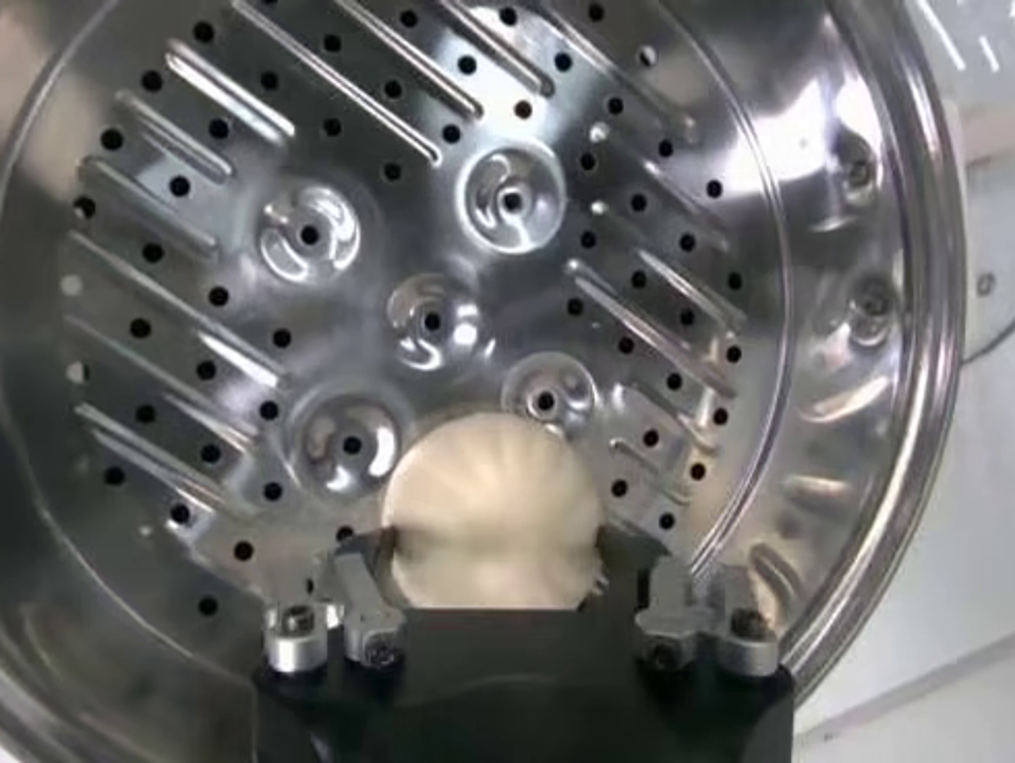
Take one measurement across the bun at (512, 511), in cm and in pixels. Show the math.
Physical span ≈ 7.7 cm
Opposite edges: (382, 511), (601, 511)
Span in pixels = 601 - 382 = 219 px
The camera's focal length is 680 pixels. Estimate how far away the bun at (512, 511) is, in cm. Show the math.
Depth = focal length * physical span / span in pixels = 680 * 7.7 / 219 = 23.9 cm
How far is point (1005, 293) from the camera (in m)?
0.457
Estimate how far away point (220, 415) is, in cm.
22.5
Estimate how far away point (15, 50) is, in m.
0.187
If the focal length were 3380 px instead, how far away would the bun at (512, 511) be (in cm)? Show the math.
Depth = focal length * physical span / span in pixels = 3380 * 7.7 / 219 = 118.8 cm
